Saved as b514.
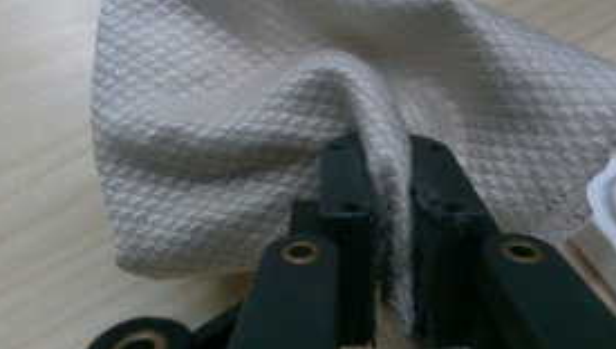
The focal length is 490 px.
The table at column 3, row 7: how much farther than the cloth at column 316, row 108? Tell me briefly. The gap is 4.2 inches.
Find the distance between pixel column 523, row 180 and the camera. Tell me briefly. I'd say 3.8 inches.
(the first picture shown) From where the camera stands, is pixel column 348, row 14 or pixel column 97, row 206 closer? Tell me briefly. Should be pixel column 348, row 14.
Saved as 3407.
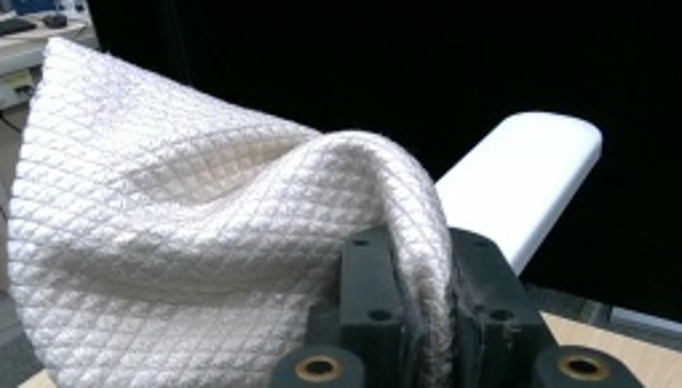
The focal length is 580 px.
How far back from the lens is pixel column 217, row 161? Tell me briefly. About 4.5 inches from the camera.
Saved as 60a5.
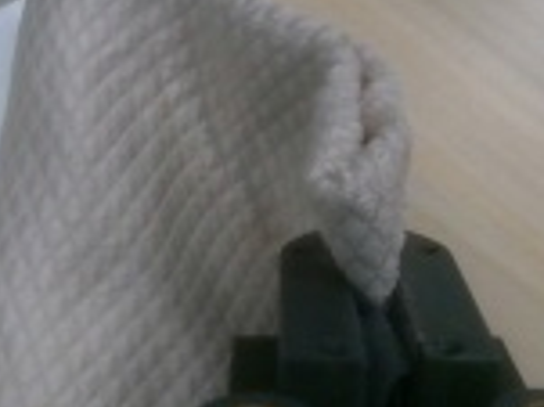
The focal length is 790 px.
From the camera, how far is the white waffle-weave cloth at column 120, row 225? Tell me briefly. Somewhere near 4.0 inches.
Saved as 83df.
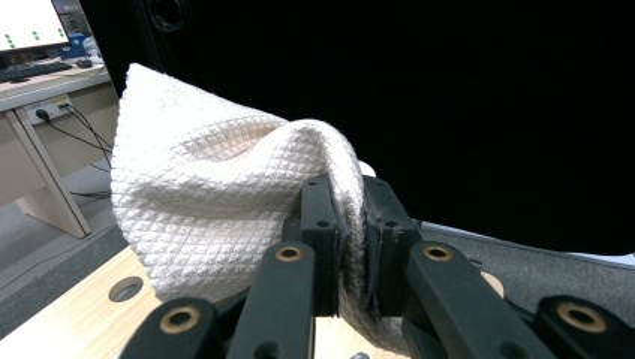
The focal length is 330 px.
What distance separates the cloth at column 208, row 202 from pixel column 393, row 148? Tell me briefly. Best guess: 43.7 inches.
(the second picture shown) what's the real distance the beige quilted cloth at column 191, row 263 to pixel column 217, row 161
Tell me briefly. I'd say 0.9 inches.
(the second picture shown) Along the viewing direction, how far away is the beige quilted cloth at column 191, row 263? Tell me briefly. Maybe 3.9 inches.
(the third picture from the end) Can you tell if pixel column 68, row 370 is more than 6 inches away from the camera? no
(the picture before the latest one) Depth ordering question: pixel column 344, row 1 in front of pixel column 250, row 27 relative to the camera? no
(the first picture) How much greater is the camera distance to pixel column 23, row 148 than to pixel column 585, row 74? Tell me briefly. About 3.3 inches further away.
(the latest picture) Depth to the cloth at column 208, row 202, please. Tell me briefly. It's 3.8 inches away.
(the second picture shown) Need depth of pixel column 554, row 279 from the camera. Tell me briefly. Approximately 51.6 inches.
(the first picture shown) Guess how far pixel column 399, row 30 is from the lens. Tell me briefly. Depth: 4.3 inches.
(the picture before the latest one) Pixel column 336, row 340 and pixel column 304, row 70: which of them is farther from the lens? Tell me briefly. Pixel column 304, row 70 is more distant.
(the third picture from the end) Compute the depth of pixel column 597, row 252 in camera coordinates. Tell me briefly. Pixel column 597, row 252 sits about 48.0 inches away.
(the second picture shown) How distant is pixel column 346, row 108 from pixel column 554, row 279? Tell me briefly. They're about 24.9 inches apart.
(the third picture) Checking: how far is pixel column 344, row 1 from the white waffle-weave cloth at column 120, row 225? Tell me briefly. It's about 3.8 inches.
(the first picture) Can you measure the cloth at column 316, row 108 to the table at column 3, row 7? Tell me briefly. About 7.1 inches.
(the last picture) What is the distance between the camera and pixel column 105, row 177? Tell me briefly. Roughly 81.3 inches from the viewpoint.
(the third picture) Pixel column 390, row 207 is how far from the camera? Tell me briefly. Pixel column 390, row 207 sits about 3.5 inches away.
